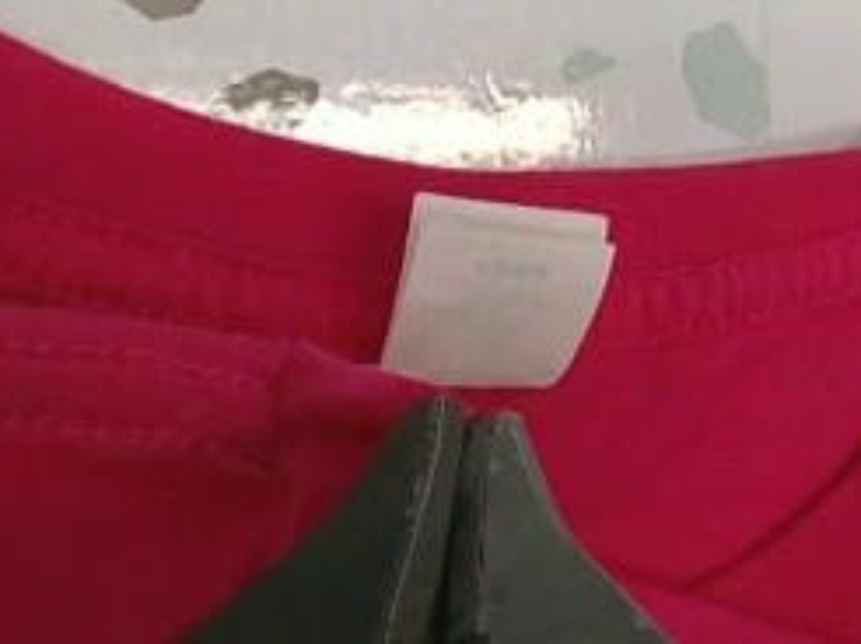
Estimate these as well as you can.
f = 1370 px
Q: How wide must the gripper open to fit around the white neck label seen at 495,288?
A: 1 inch.
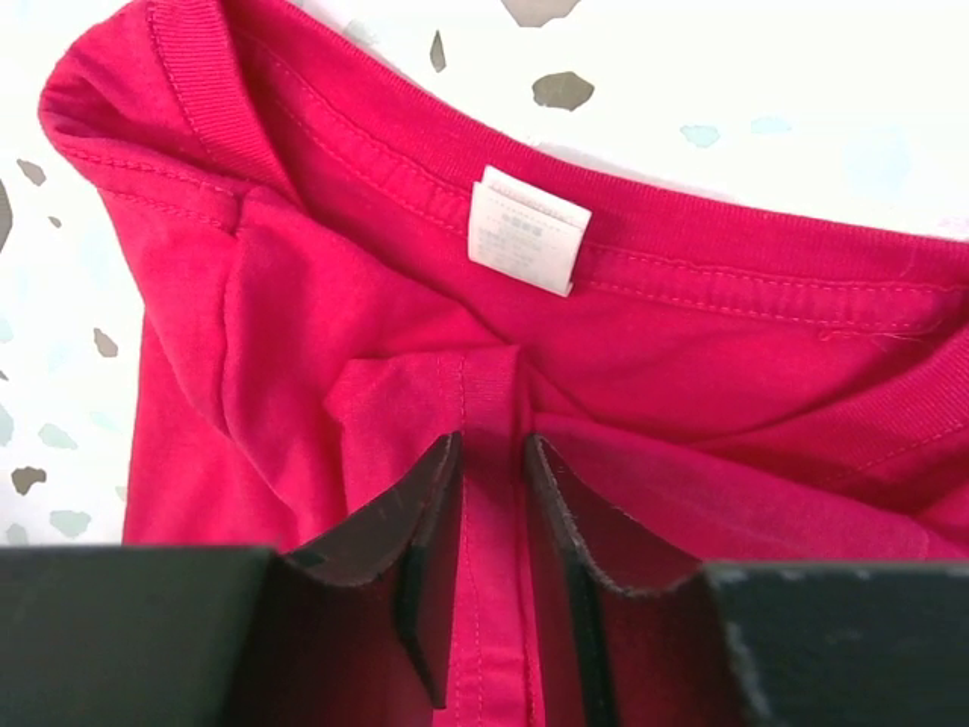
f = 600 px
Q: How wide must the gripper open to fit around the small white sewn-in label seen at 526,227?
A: 1 inch.
